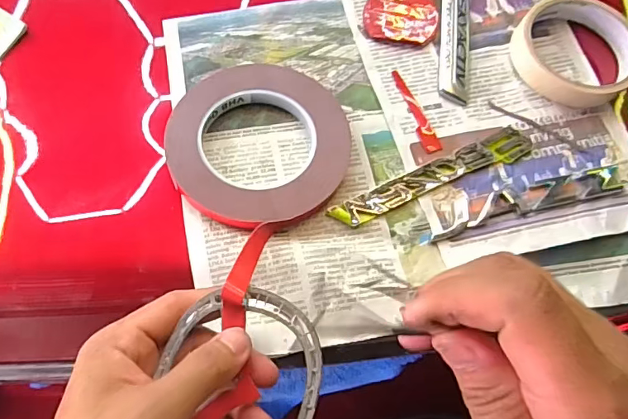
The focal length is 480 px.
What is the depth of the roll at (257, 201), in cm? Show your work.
Edges: (164, 146), (351, 146)
Real span: about 13.0 cm
Apparent span = 351 - 164 = 187 px
Distance from the camera = focal length * real span / apparent span = 480 * 13.0 / 187 = 33.4 cm
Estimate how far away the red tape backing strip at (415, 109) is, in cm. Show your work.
Edges: (391, 72), (437, 152)
Real span: about 6.8 cm
Apparent span = sqrt((437 - 391)^2 + (152 - 72)^2) = 92 px
Distance from the camera = focal length * real span / apparent span = 480 * 6.8 / 92 = 35.5 cm
